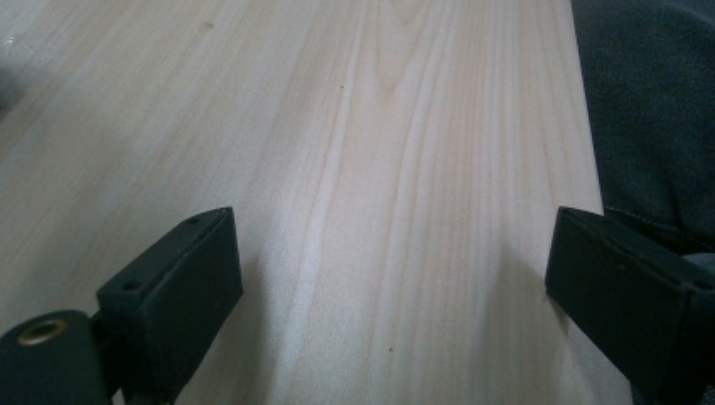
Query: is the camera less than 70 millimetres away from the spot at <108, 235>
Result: No
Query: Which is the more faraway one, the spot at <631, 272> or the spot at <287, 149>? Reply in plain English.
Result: The farther one is the spot at <287, 149>.
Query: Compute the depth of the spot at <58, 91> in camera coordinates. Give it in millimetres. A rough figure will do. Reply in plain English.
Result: Estimated at 135 millimetres.
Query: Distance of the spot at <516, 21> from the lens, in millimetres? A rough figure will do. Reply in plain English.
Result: Around 161 millimetres.
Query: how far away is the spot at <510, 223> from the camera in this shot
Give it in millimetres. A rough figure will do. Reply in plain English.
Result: Estimated at 114 millimetres.
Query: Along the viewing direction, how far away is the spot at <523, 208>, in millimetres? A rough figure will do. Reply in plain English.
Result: 117 millimetres.
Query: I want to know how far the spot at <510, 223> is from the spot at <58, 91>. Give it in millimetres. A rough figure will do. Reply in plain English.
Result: They're about 168 millimetres apart.
